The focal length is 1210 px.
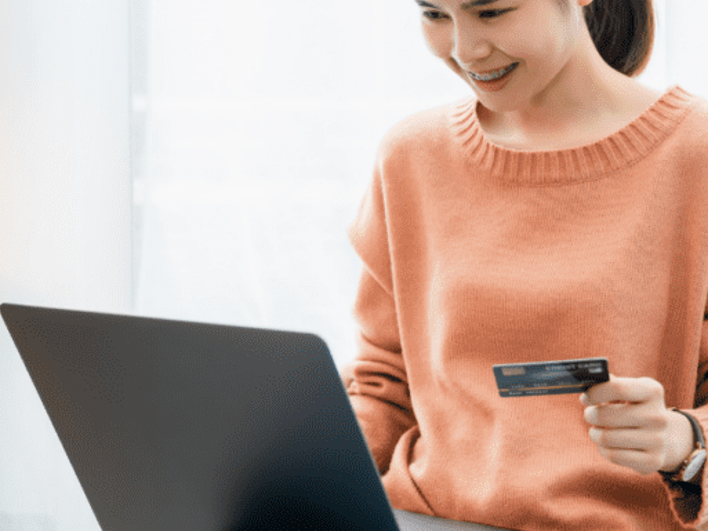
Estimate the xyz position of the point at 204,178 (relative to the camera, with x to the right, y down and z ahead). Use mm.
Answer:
(-209, -122, 1683)

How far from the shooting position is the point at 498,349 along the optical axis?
1026 mm

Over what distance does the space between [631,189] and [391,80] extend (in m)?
0.69

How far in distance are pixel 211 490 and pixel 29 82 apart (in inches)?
35.8

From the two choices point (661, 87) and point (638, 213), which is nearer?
point (638, 213)

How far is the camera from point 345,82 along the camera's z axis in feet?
5.40

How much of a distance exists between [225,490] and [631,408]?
30 centimetres

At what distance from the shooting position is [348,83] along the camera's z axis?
5.39 ft

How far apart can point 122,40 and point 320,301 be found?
451mm

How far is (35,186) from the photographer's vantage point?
1602mm

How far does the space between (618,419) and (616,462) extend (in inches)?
1.5

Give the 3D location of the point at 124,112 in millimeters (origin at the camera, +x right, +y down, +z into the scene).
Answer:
(-311, -208, 1621)

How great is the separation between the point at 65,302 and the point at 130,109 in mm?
278

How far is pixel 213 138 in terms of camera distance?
167 cm

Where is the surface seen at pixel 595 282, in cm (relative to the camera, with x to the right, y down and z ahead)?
(19, 1, 98)

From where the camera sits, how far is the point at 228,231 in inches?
66.4

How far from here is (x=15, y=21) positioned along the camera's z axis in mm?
1578

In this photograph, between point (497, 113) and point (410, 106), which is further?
point (410, 106)

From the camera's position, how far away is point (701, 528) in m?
0.98

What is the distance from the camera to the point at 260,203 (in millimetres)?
1679

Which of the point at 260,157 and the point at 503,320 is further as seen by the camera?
the point at 260,157
